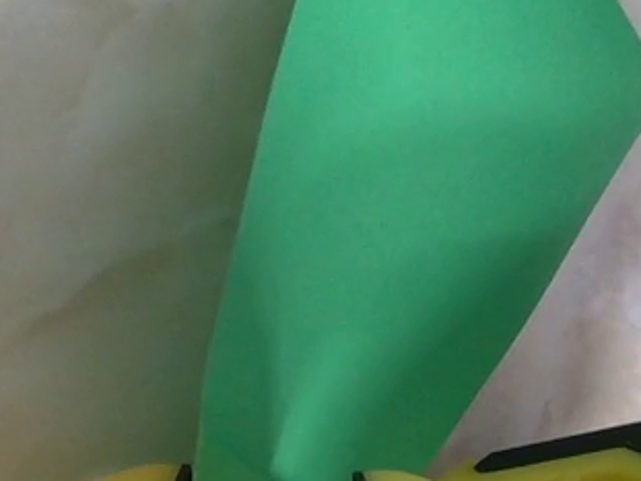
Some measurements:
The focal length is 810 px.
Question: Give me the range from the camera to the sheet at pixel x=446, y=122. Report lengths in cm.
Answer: roughly 12.6 cm

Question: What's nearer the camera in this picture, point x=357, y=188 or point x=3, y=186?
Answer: point x=3, y=186

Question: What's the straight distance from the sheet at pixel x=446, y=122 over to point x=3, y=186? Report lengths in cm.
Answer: roughly 6.8 cm

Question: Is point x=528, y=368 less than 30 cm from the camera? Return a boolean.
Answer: true

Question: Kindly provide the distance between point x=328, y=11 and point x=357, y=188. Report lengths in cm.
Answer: roughly 2.6 cm

